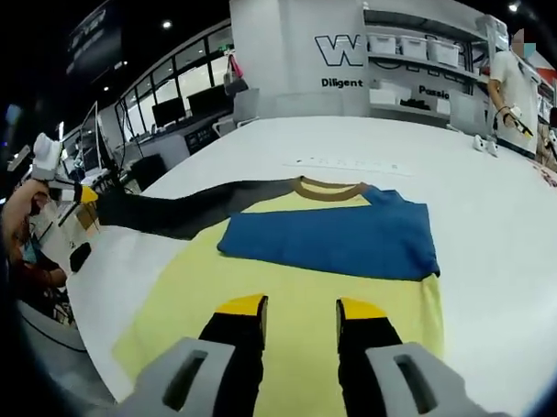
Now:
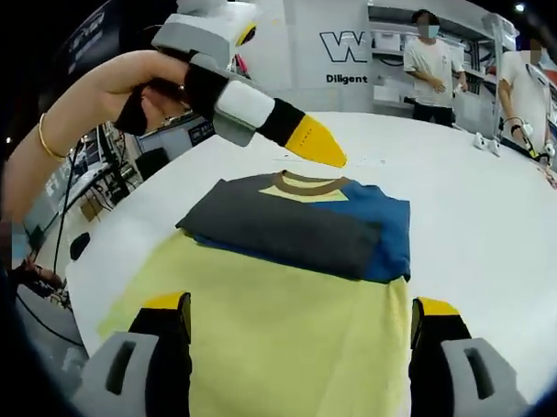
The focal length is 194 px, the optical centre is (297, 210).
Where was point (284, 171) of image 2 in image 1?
[302, 177]
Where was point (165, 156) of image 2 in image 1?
[162, 162]
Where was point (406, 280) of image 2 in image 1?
[437, 277]
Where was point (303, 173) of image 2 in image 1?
[321, 179]
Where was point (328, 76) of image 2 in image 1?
[324, 80]
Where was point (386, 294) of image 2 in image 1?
[421, 291]
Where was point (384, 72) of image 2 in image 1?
[380, 76]
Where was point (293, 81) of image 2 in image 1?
[288, 85]
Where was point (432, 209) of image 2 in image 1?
[446, 210]
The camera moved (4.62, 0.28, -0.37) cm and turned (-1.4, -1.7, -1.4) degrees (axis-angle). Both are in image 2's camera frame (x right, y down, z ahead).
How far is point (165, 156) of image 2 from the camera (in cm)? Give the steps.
Same point in image 1: (162, 162)
Lens distortion: too large to triangulate
Depth ≈ 198.6 cm
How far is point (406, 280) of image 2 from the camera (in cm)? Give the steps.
Same point in image 1: (437, 277)
Lens distortion: too large to triangulate
Depth ≈ 16.7 cm
